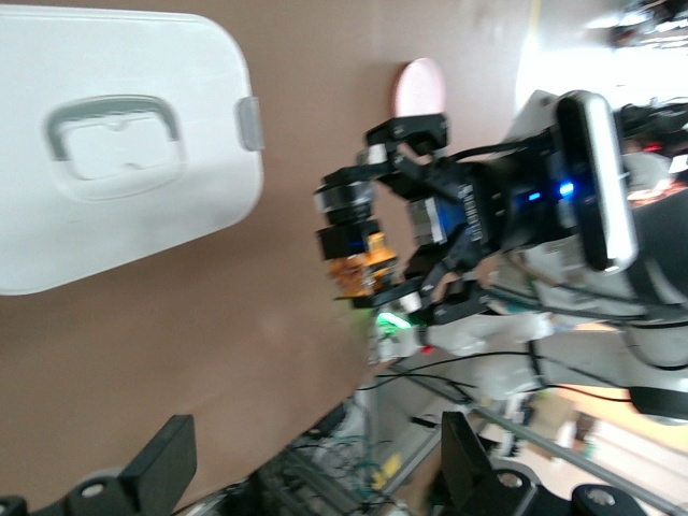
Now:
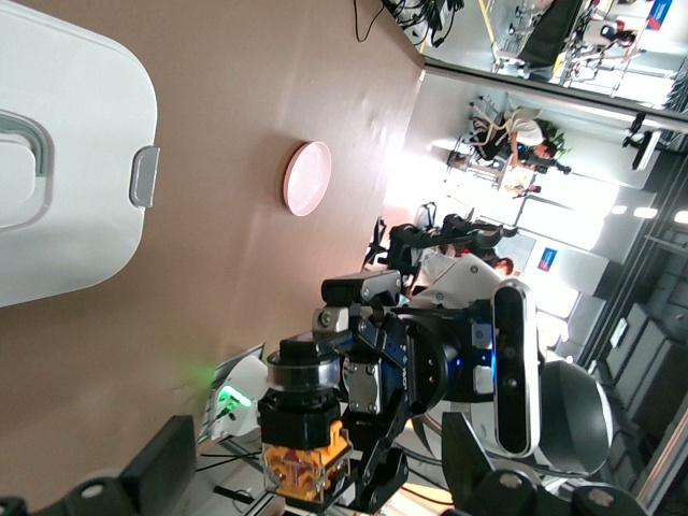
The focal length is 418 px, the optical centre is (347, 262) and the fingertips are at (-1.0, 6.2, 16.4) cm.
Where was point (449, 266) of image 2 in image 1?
[524, 109]
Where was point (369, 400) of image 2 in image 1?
[428, 232]
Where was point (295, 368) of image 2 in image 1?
[333, 189]
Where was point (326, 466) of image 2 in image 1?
[369, 267]
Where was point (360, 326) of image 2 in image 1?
[396, 159]
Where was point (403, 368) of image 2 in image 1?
[465, 204]
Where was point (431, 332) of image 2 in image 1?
[498, 171]
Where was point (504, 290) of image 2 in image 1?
[566, 104]
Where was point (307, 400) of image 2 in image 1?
[347, 215]
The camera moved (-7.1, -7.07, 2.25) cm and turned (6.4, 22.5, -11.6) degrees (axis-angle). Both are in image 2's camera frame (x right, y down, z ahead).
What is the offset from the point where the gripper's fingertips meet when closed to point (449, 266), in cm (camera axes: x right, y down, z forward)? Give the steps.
Same point in image 1: (524, 109)
Lens distortion: small
Without the rotation = (524, 109) rotated by (-6.4, -22.5, 11.6) degrees = (368, 189)
Parallax in x = 368 - 449 = -81 px
Pixels from centre = 368 - 347 = 21 px
Depth = (focal length × move right - pixels from centre × move ahead) / parallax = (418 × (-7.1) - 21 × 2.25) / (-81) = (-2967.8 - 47.25) / (-81) = -3015.05 / (-81) = 37.2 cm
Right of the camera = (x - centre x) × depth / focal length = (449 - 347) × 37.2 / 418 = 9.1 cm
Down from the camera = (y - centre y) × depth / focal length = (266 - 262) × 37.2 / 418 = 0.4 cm
Offset = (right, down, depth) - fingertips = (9.1, 0.4, 37.2) - (-1.0, 6.2, 16.4) = (10.1, -5.8, 20.8) cm
Between the fingers? no
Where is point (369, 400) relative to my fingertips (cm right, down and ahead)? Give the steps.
Same point in image 1: (428, 232)
Lens distortion: small
Without the rotation = (428, 232) rotated by (-6.4, -22.5, 11.6) degrees = (262, 279)
Parallax in y = 279 - 400 = -121 px
Pixels from centre = 279 - 262 = 17 px
Depth = (focal length × move down - pixels from centre × move ahead) / parallax = (418 × (-7.07) - 17 × 2.25) / (-121) = (-2955.26 - 38.25) / (-121) = -2993.51 / (-121) = 24.7 cm
Right of the camera = (x - centre x) × depth / focal length = (369 - 347) × 24.7 / 418 = 1.3 cm
Down from the camera = (y - centre y) × depth / focal length = (400 - 262) × 24.7 / 418 = 8.2 cm
Offset = (right, down, depth) - fingertips = (1.3, 8.2, 24.7) - (-1.0, 6.2, 16.4) = (2.3, 2.0, 8.3) cm
Between the fingers? no
